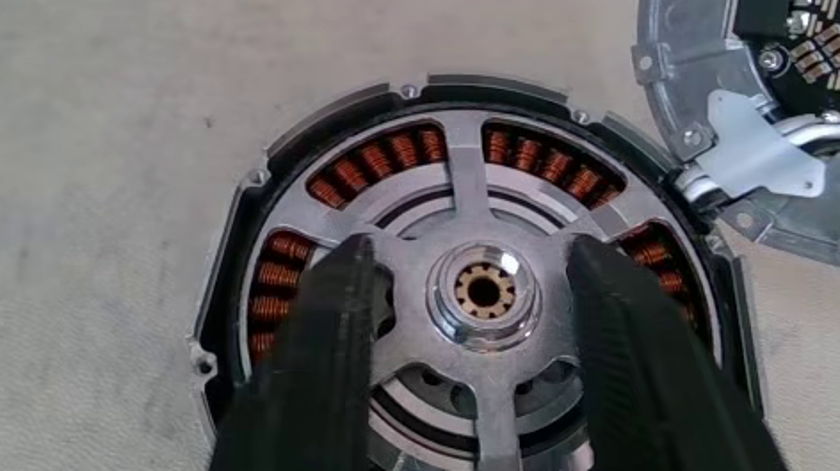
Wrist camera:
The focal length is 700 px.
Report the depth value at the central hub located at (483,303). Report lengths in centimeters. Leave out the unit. 10
